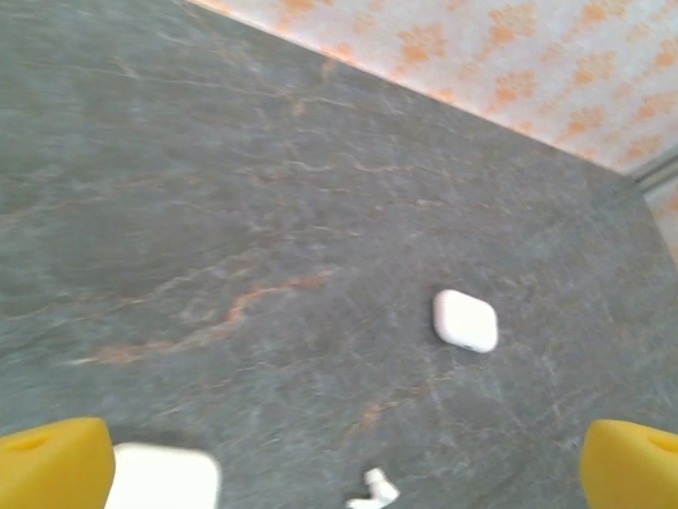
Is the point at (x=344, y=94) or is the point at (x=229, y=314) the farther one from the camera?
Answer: I'd go with the point at (x=344, y=94).
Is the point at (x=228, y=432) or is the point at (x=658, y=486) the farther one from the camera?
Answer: I'd go with the point at (x=228, y=432).
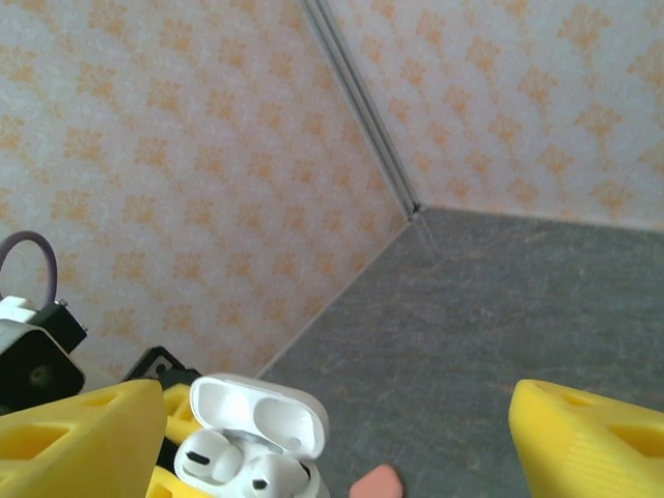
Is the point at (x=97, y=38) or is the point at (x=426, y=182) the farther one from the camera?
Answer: I'd go with the point at (x=426, y=182).
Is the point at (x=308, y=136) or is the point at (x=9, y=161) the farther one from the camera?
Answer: I'd go with the point at (x=308, y=136).
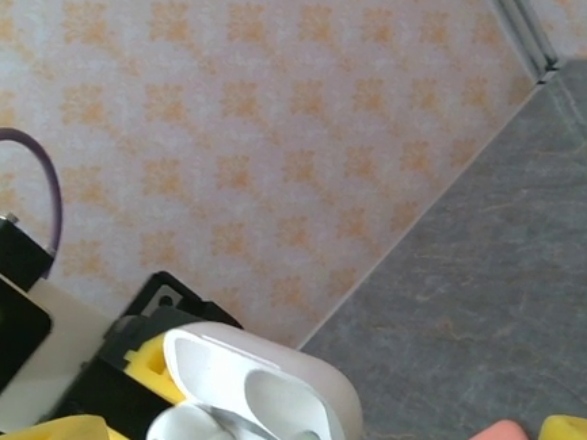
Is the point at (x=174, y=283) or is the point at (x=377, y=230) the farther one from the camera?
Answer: I'd go with the point at (x=377, y=230).
